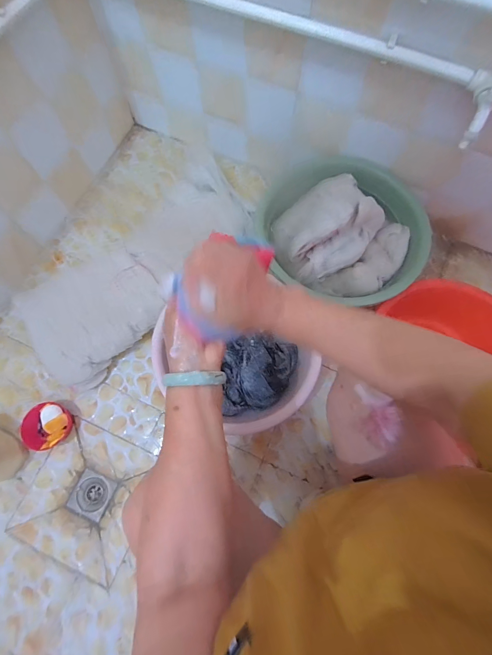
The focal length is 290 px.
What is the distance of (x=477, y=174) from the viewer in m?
0.781

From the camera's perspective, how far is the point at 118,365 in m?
0.834

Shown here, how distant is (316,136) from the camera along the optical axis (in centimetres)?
81.7

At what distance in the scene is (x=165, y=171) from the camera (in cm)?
101.2

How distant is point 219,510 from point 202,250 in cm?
26.9

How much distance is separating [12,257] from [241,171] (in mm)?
751

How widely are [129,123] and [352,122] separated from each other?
764mm

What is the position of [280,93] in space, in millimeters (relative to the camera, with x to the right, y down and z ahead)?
(89, -605, 756)

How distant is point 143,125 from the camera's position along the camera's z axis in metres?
1.066

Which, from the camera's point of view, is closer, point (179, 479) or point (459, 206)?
point (179, 479)

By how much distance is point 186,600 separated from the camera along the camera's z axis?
24.3cm

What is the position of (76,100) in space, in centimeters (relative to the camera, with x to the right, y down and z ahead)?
(-49.9, -67.0, 86.0)

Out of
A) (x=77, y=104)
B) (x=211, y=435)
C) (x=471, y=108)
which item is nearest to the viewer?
(x=211, y=435)

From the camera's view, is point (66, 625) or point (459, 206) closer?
point (66, 625)

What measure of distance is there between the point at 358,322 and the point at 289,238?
530 mm

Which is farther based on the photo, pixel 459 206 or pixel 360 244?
pixel 459 206

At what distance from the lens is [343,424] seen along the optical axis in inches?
16.12

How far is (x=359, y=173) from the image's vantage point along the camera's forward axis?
86.0 cm

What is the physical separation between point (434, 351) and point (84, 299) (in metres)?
0.811

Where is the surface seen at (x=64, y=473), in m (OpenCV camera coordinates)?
(-0.468, 0.377, 0.753)

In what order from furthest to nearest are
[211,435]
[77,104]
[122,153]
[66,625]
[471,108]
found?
1. [122,153]
2. [77,104]
3. [66,625]
4. [471,108]
5. [211,435]

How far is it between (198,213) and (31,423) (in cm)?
72.4

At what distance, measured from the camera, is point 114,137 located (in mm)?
1008
